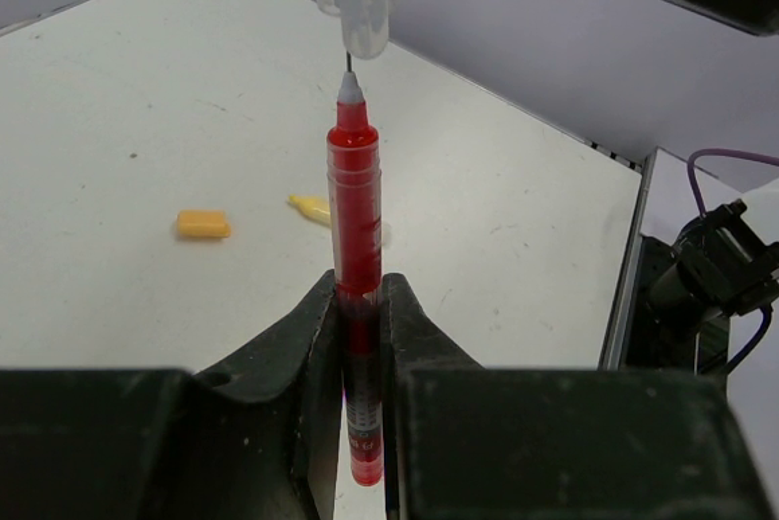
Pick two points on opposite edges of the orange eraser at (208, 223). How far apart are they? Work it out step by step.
Actual size ≈ 4.2 cm
Edges: (176, 223), (227, 223)
Apparent size = 227 - 176 = 51 px
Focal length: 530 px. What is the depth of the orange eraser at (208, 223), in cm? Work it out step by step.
Depth = focal length × actual size / apparent size = 530 × 4.2 / 51 = 43.6 cm
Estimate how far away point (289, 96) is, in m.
0.615
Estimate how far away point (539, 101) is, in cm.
76.6
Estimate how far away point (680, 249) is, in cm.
47.8
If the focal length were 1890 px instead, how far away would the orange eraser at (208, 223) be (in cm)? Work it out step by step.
Depth = focal length × actual size / apparent size = 1890 × 4.2 / 51 = 155.6 cm
